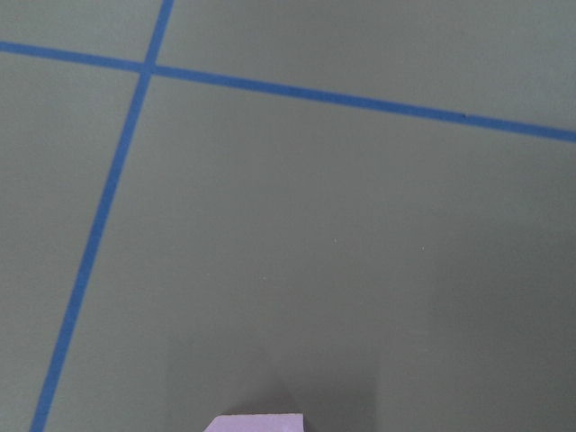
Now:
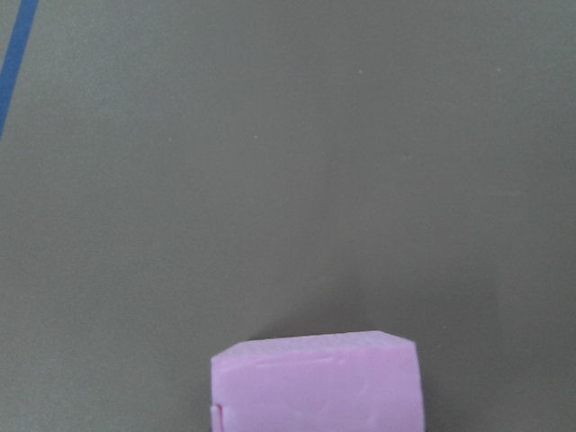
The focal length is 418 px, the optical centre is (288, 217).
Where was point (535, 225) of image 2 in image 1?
[436, 351]
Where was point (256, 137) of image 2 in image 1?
[271, 278]
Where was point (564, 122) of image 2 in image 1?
[460, 287]
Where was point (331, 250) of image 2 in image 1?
[313, 357]
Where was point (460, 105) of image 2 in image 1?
[399, 270]
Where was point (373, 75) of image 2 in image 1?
[347, 244]
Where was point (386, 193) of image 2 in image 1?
[349, 323]
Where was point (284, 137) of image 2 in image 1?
[289, 280]
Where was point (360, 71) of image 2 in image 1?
[339, 240]
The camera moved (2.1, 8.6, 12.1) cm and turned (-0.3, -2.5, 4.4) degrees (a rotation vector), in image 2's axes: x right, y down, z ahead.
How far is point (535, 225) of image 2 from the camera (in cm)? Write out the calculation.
Same point in image 1: (436, 351)
Lens distortion: small
Without the rotation = (436, 351) rotated by (0.3, 2.5, -4.4) degrees = (467, 338)
Parallax in y = 338 - 225 = 113 px
Pixels from centre = 338 - 217 = 121 px
Depth = (focal length * move down - pixels from centre * move ahead) / parallax = (418 * 8.6 - 121 * 12.1) / 113 = (3594.8 - 1464.1) / 113 = 2130.7 / 113 = 18.9 cm
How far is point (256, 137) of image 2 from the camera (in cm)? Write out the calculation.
Same point in image 1: (271, 278)
Lens distortion: small
Without the rotation = (271, 278) rotated by (0.3, 2.5, -4.4) degrees = (294, 276)
Parallax in y = 276 - 137 = 139 px
Pixels from centre = 276 - 217 = 59 px
Depth = (focal length * move down - pixels from centre * move ahead) / parallax = (418 * 8.6 - 59 * 12.1) / 139 = (3594.8 - 713.9) / 139 = 2880.9 / 139 = 20.7 cm
